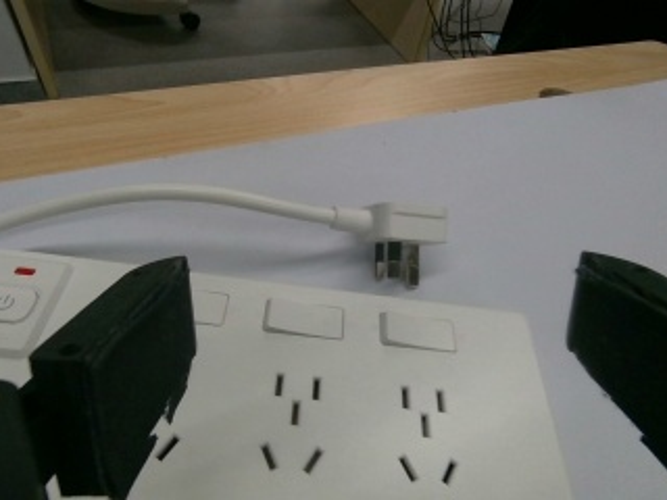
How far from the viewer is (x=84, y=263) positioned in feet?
0.563

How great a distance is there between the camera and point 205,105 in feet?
1.061

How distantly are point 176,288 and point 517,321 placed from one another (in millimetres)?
149

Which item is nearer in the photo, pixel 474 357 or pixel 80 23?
pixel 474 357

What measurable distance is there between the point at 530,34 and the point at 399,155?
4.186ft

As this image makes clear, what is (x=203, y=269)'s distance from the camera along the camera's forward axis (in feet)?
0.689

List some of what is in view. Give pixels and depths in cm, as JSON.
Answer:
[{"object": "white power strip", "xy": [351, 417], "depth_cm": 15.1}, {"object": "pale table", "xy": [603, 169], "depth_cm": 31.1}]

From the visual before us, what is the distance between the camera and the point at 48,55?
1310mm

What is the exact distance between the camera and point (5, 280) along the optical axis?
0.525 feet

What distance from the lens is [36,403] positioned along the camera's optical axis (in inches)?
2.43

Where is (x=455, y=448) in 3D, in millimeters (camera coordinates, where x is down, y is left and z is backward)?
(66, -41, -150)

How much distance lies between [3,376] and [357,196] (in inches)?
7.01

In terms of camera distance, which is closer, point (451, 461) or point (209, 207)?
point (451, 461)

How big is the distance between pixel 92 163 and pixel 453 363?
0.236 metres

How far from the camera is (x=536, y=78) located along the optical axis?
1.418ft

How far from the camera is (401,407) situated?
156 millimetres

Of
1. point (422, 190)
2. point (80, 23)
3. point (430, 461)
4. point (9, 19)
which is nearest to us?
point (430, 461)

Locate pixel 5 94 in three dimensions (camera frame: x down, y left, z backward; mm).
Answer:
(-407, 860, -1178)
